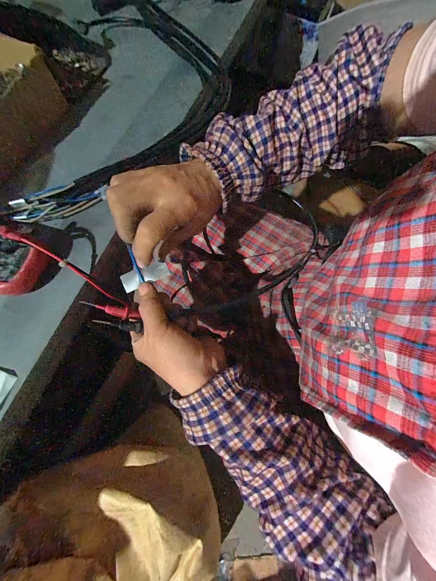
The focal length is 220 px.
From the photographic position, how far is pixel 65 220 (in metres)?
0.341

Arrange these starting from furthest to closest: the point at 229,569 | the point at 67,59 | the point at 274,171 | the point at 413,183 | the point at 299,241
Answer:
the point at 229,569 → the point at 67,59 → the point at 299,241 → the point at 274,171 → the point at 413,183

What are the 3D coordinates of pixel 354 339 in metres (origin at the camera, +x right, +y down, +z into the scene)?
(0.109, 0.039, 0.179)

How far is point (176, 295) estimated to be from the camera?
0.354m

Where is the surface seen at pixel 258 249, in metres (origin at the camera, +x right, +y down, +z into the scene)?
(0.073, -0.074, 0.401)

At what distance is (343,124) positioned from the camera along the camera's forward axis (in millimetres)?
258

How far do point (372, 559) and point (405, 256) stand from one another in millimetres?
229

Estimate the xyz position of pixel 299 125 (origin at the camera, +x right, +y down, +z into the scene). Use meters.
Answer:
(0.088, -0.178, 0.240)

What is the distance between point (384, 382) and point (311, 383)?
0.080 metres

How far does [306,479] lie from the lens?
19.6 cm

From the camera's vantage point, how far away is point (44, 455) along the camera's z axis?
0.447 metres

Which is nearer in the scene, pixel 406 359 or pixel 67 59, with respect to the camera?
pixel 406 359

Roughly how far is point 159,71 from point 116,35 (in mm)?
185

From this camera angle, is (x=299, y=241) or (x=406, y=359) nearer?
(x=406, y=359)

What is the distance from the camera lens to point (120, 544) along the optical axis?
457mm

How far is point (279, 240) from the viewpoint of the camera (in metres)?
0.396

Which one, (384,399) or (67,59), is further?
(67,59)

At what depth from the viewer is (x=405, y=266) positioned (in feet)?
0.536

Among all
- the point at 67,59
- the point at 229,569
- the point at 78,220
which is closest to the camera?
the point at 78,220

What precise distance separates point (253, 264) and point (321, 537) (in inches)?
12.87

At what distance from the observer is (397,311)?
0.157 meters

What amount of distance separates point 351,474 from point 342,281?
0.180 metres

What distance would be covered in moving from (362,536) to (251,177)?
1.101 feet
